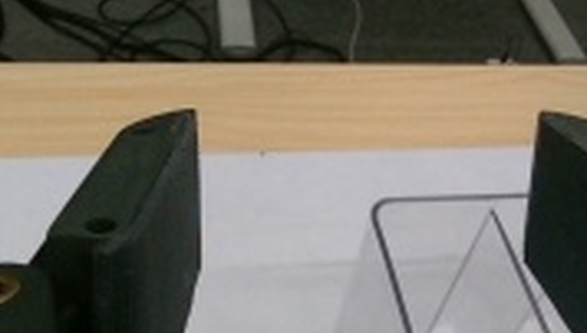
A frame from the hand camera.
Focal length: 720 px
Depth reading at the point at (14, 57) (cm)? -> 131.2 cm.
Could you estimate how far the point at (384, 331) is from the camera (cm)? -> 23.6 cm.
Between the point at (413, 67) and the point at (4, 301), which is further from where the shot was taken? -> The point at (413, 67).
What's the range from the camera to the point at (206, 301) (cm)? -> 30.8 cm.
How far apart, point to point, are the point at (14, 57) and the point at (206, 301) (cm)? -> 113.5 cm.
What's the length of the vector from the point at (413, 67) to the point at (4, 301) (cm)? -> 42.5 cm.
